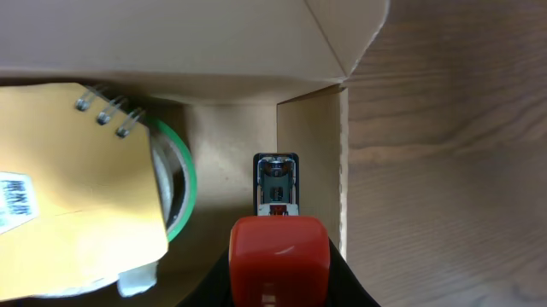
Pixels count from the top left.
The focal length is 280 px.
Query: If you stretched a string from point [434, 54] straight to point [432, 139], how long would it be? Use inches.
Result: 3.4in.
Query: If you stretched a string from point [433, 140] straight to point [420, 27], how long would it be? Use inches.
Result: 4.4in.
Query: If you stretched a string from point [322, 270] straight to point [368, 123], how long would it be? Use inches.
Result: 8.5in.
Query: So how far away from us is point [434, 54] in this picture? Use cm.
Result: 27.6cm.
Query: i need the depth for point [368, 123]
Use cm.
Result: 25.9cm.
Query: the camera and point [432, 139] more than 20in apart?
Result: No.
